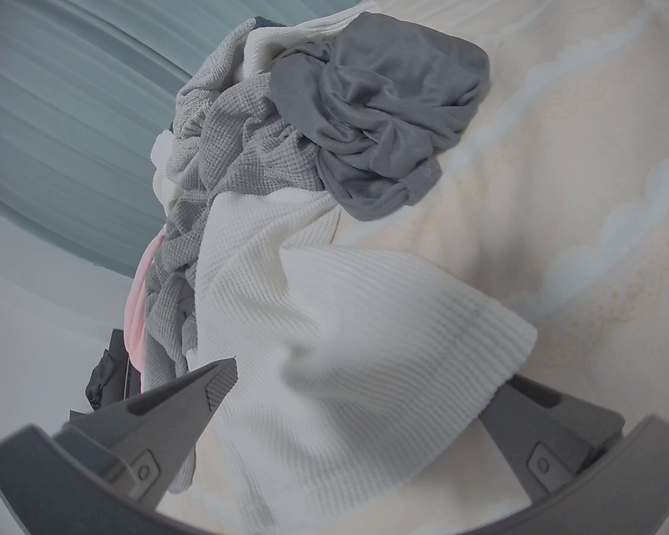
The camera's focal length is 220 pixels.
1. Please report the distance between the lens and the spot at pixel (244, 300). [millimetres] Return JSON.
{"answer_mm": 115}
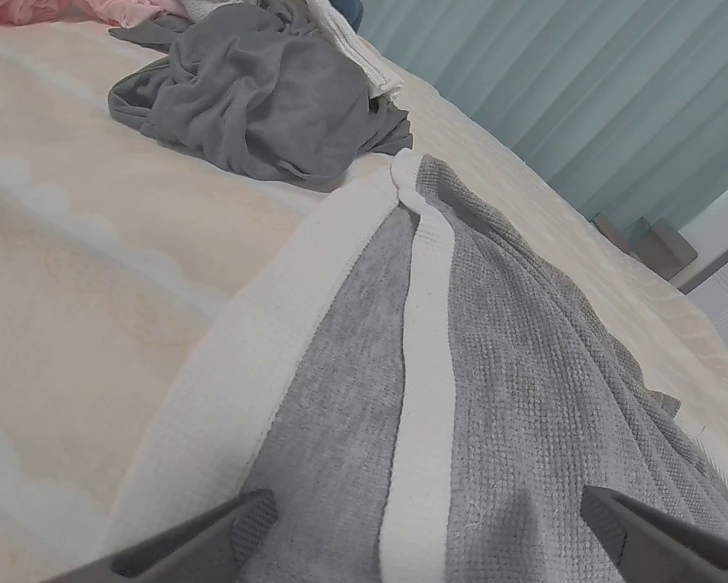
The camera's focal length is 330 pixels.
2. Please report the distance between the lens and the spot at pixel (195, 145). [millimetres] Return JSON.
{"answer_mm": 148}
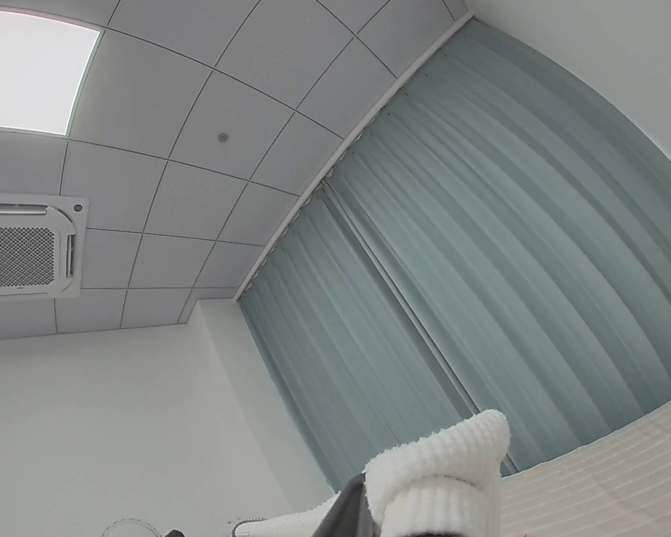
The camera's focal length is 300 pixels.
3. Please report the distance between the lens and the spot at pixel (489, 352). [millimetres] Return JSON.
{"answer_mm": 1519}
